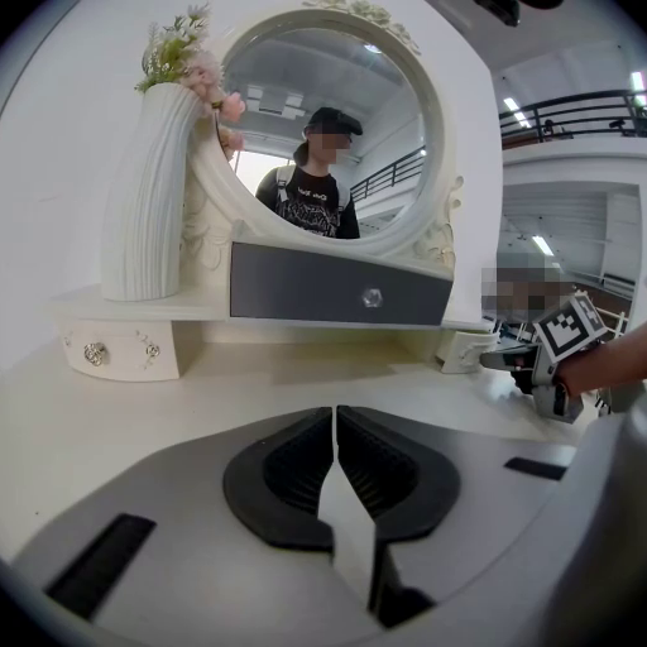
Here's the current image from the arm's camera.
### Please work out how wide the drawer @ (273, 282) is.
5.6 cm

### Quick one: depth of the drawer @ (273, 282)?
14.2 cm

